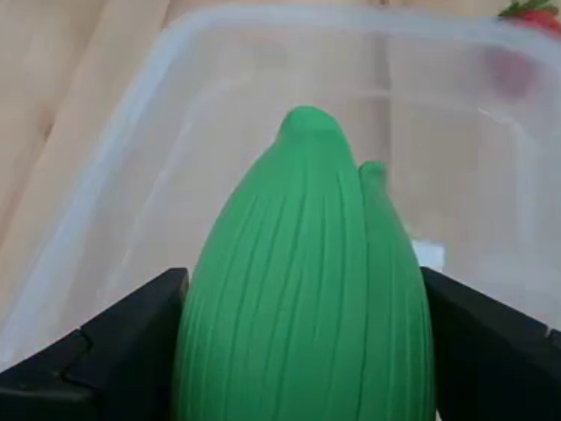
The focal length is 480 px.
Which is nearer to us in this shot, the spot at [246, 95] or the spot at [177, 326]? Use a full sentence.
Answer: Between the spot at [177, 326] and the spot at [246, 95], the nearer to the camera turns out to be the spot at [177, 326].
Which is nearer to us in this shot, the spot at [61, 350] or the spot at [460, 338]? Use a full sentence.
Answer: Between the spot at [460, 338] and the spot at [61, 350], the nearer to the camera turns out to be the spot at [61, 350].
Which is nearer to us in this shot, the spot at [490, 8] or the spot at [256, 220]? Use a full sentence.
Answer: Between the spot at [256, 220] and the spot at [490, 8], the nearer to the camera turns out to be the spot at [256, 220].
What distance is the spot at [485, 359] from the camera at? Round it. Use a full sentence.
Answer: The photo places the spot at [485, 359] at a depth of 8 cm.
